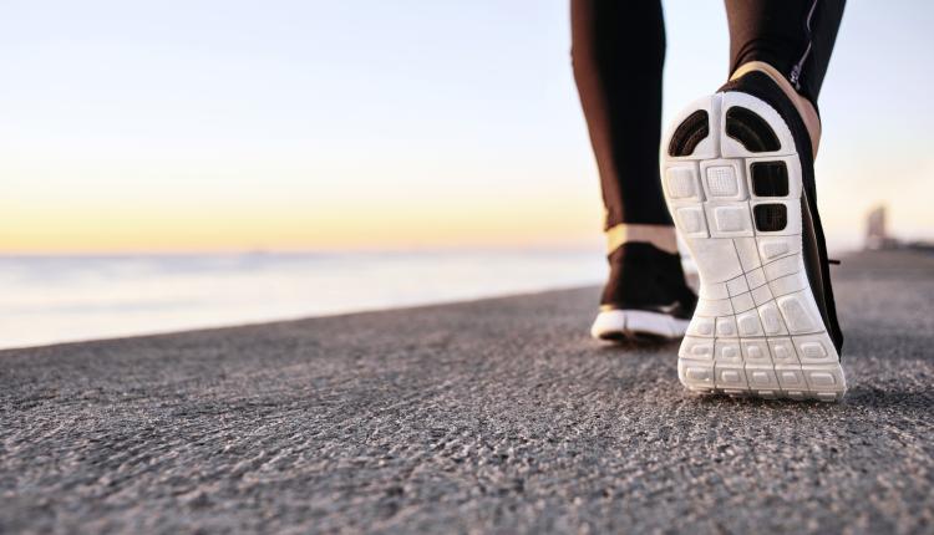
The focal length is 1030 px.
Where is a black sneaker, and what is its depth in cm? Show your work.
Pixel: (752, 246)
Opposite edges: (730, 82), (775, 396)
Size in pixels = √((775 - 730)² + (396 - 82)²) = 317 px
Physical size ≈ 19.5 cm
Distance from the camera = focal length · physical size / size in pixels = 1030 · 19.5 / 317 = 63.4 cm
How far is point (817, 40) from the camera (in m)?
0.682
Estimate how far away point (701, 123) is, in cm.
63.1
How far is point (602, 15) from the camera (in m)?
0.889
